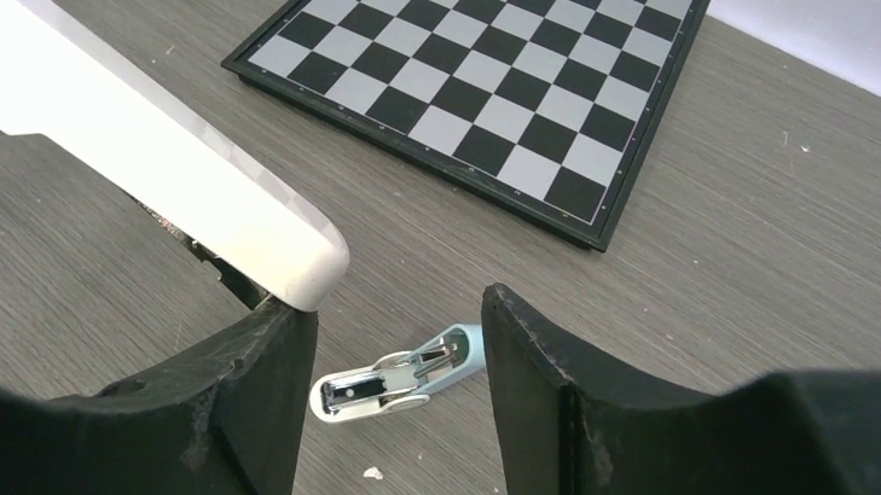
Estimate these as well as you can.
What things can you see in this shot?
A checkered board, a small light-blue and white nail clipper-like tool, a white object at the upper left, and the dark gripper fingers.

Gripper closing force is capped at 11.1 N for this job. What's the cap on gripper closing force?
11.1 N

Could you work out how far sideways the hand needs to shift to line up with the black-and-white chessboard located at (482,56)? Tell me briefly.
Just about 6.4cm right.

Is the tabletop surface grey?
Yes, the surface is a greyish wood-grain finish.

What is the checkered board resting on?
On the wood-grain tabletop.

